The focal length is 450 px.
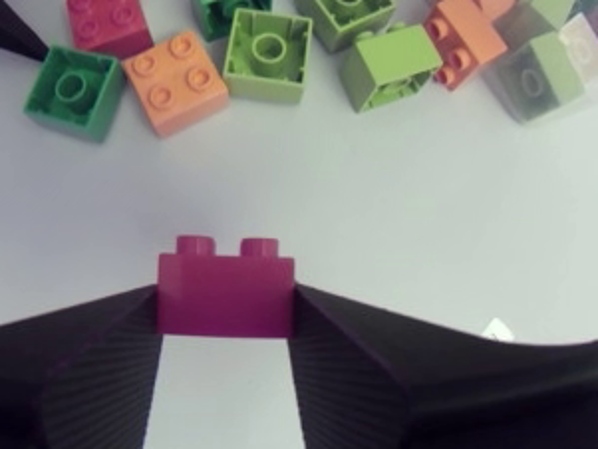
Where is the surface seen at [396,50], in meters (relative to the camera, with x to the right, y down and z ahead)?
(0.039, -0.065, 0.161)

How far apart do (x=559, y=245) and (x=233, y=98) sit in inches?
6.62

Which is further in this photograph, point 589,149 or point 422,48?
point 589,149

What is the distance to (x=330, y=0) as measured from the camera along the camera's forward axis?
178mm

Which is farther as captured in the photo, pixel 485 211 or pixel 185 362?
pixel 485 211

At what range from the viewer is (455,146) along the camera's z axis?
0.633 ft

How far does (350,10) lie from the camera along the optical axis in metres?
0.176

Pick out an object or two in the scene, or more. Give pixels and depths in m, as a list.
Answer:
- magenta brick [231,273]: 0.096 m

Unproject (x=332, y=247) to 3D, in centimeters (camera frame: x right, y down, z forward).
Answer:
(1.4, 0.9, 18.1)

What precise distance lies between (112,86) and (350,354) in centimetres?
14.7

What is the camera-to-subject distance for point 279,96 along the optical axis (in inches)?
6.97

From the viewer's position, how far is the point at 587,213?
0.651ft

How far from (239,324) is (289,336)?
1.1cm

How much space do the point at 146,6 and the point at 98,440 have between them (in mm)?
189

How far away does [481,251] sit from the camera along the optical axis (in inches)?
7.42

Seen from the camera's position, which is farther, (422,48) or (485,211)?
(485,211)

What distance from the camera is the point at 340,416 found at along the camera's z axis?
68mm

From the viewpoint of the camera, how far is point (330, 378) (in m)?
0.073
